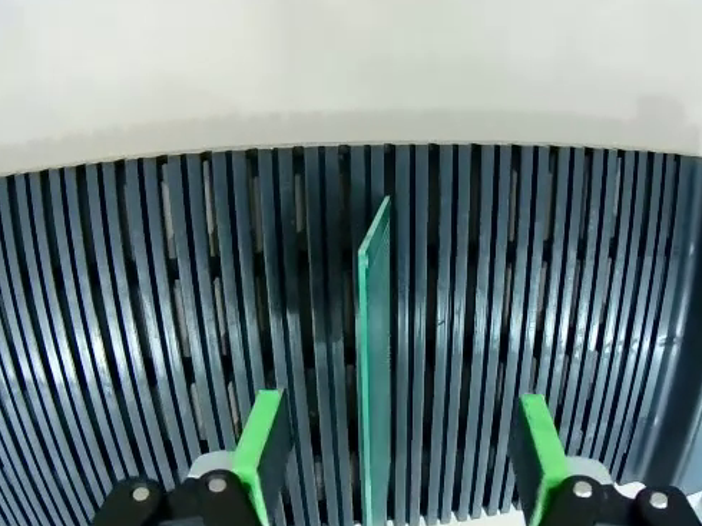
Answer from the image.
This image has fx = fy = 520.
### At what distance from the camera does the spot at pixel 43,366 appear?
Around 18.4 cm.

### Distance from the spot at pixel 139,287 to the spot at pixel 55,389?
Around 6.8 cm.

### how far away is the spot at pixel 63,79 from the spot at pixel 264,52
Around 8.3 cm.

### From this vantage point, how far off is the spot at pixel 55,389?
Around 19.1 cm.

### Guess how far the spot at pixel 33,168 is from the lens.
Around 18.2 cm.

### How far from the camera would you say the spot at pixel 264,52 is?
Around 18.0 cm.

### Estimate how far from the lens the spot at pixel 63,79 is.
Around 17.4 cm.

